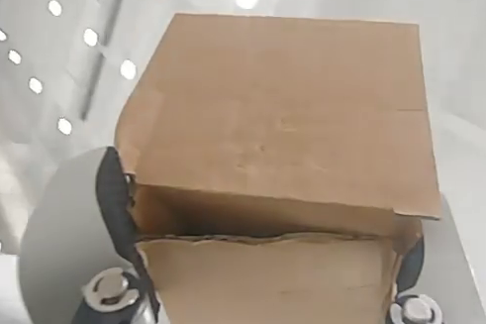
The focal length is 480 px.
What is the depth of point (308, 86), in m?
0.129
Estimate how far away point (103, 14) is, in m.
8.285
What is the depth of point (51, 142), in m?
8.778
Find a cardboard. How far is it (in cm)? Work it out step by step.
Pixel: (278, 157)
Endpoints: (127, 173), (438, 188)
Apparent span = sqrt((438 - 127)^2 + (188 - 173)^2) = 311 px
Real span ≈ 7.1 cm
Distance = focal length * real span / apparent span = 480 * 7.1 / 311 = 11.0 cm
